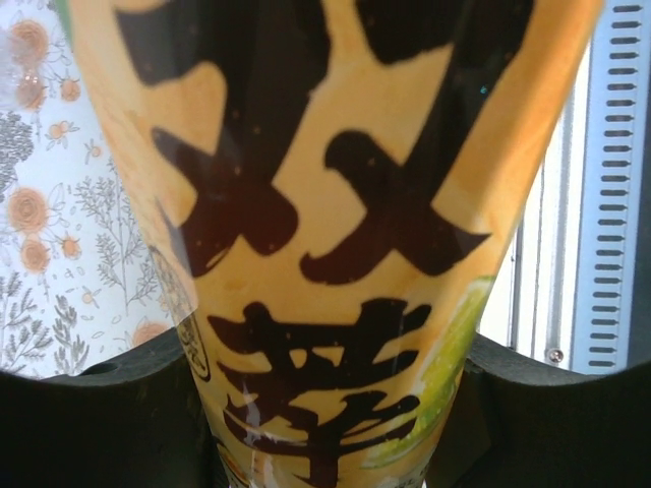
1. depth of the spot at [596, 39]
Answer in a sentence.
The range from the camera to the spot at [596, 39] is 29cm.
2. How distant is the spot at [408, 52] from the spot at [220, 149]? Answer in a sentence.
A string stretched from the spot at [220, 149] to the spot at [408, 52] would measure 2cm.
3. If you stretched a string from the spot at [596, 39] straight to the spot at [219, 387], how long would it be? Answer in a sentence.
The estimated distance from the spot at [219, 387] to the spot at [596, 39] is 36cm.
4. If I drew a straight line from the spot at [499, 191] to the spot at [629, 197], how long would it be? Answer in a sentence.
The spot at [499, 191] and the spot at [629, 197] are 32cm apart.
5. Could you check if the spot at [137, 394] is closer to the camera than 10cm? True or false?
True
